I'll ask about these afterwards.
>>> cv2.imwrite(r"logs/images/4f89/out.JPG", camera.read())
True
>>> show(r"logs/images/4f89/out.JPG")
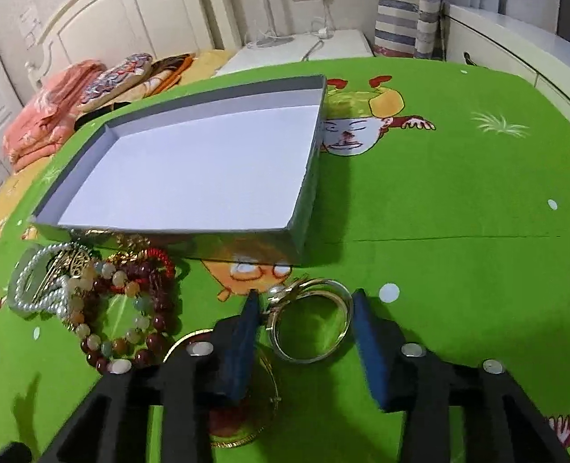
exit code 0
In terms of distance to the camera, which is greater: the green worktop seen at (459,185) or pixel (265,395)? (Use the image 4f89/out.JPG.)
The green worktop seen at (459,185).
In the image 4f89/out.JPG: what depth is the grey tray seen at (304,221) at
13.9 cm.
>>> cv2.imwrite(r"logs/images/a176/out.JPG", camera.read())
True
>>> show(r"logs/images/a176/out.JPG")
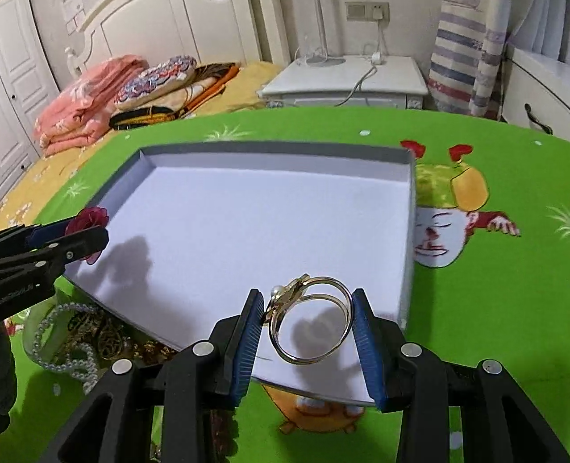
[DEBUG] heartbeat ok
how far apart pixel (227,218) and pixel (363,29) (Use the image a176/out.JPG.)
110.2 cm.
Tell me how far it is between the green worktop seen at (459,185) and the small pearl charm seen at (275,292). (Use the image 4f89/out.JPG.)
13.5 cm.
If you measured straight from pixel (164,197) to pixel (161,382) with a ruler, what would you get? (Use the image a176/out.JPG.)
22.0 cm.
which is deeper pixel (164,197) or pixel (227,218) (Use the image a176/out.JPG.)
Pixel (164,197).
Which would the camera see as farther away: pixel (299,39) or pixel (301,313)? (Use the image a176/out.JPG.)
Pixel (299,39).
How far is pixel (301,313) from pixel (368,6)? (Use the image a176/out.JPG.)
117.5 cm.
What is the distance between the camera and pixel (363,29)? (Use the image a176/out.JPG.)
86.8 cm.
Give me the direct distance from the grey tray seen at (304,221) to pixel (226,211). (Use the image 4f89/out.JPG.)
6.2 cm.
